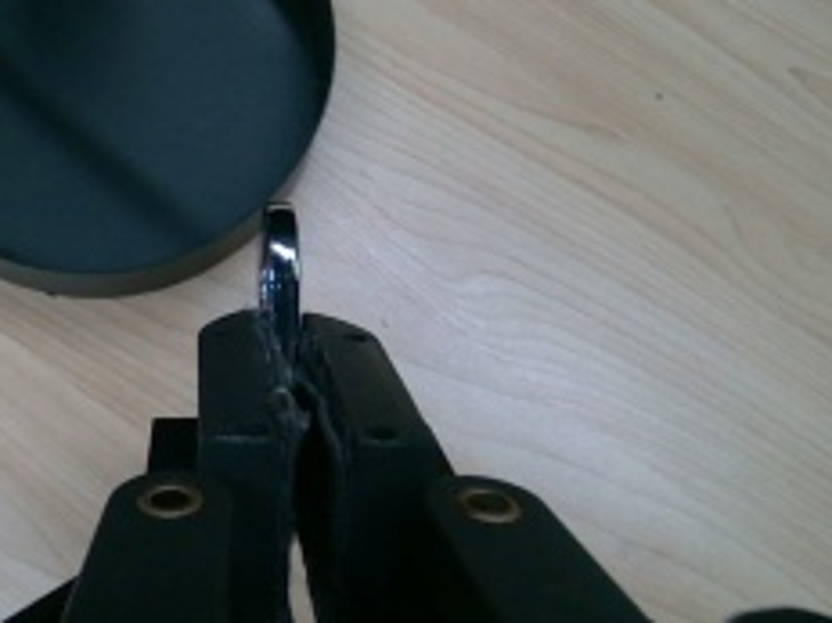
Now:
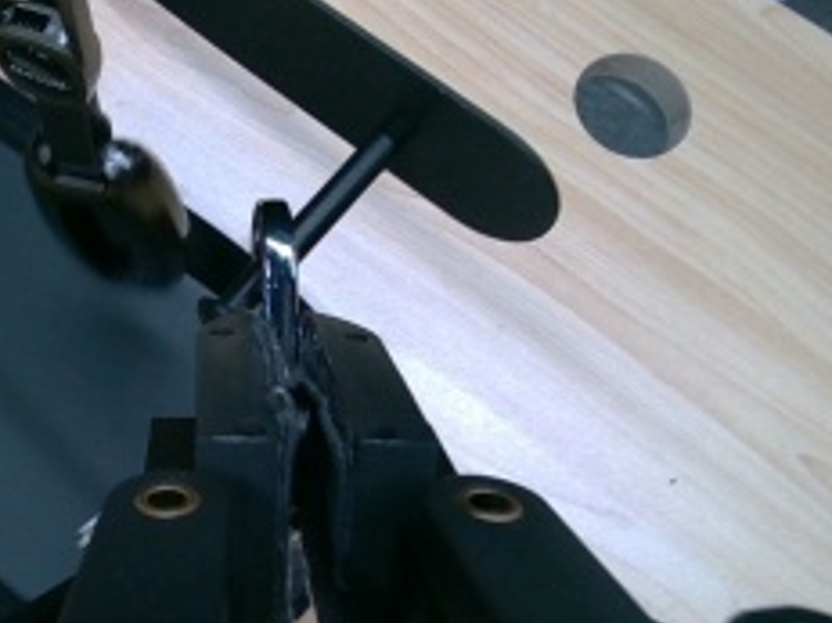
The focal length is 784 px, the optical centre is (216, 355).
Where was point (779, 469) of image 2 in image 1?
[773, 84]
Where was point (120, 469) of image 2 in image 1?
[76, 99]
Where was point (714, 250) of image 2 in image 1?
out of view
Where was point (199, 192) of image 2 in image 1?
out of view
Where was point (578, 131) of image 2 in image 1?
out of view
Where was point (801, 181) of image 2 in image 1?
out of view
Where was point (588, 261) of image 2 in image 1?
out of view
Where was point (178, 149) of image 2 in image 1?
out of view
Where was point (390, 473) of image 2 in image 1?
on the gripper
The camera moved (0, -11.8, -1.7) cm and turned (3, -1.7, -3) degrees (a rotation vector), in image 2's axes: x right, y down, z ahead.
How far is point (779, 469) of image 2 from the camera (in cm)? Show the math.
Match in image 1: (773, 84)
Lens distortion: small
Without the rotation = (773, 84) rotated by (-3, 1.7, 3) degrees = (812, 154)
Shift in y = 154 - 469 = -315 px
Pixels from centre = 154 - 355 = -201 px
Depth = (focal length · move down - pixels from centre · move ahead) / shift = (784 · (-11.8) - (-201) · (-1.7)) / (-315) = (-9251.2 - 341.7) / (-315) = -9592.9 / (-315) = 30.5 cm
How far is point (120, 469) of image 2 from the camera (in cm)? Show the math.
Match in image 1: (76, 99)
Lens distortion: small
Without the rotation = (76, 99) rotated by (-3, 1.7, 3) degrees = (114, 139)
Shift in y = 139 - 469 = -330 px
Pixels from centre = 139 - 355 = -216 px
Depth = (focal length · move down - pixels from centre · move ahead) / shift = (784 · (-11.8) - (-216) · (-1.7)) / (-330) = (-9251.2 - 367.2) / (-330) = -9618.4 / (-330) = 29.1 cm
